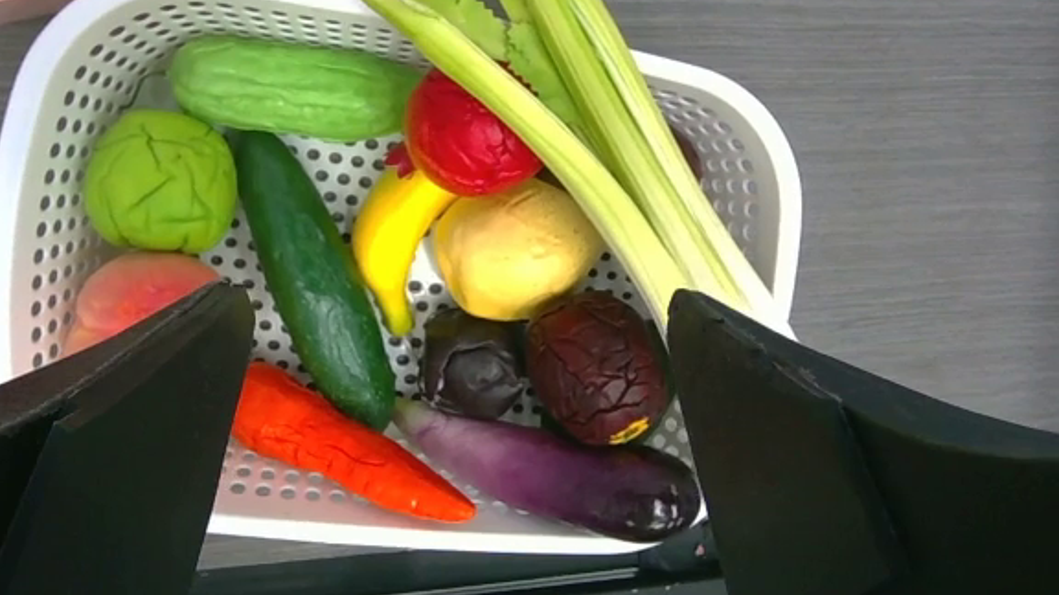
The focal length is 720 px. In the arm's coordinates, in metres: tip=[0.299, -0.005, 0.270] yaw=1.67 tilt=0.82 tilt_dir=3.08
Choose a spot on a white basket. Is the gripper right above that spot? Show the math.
White basket: at (8, 190)
Spot straight below the gripper: (387, 218)
Offset right in the image ≈ -0.154 m
Offset up in the image ≈ 0.017 m
Image right, in the arm's axes = (cos(yaw), sin(yaw)) = (cos(1.67), sin(1.67)) = (-0.099, 0.995)
Image up, in the arm's axes = (-sin(yaw), cos(yaw)) = (-0.995, -0.099)
Move = offset right * image right + offset up * image up = -0.154 * (-0.099, 0.995) + 0.017 * (-0.995, -0.099) = (-0.002, -0.155) m
Target = tip + move = (0.299, -0.005) + (-0.002, -0.155) = (0.297, -0.160) m
Distance to move = sqrt((-0.002)^2 + (-0.155)^2) = 0.155 m
Lined up (within 0.02 m)? 0.155 >= 0.02, so no
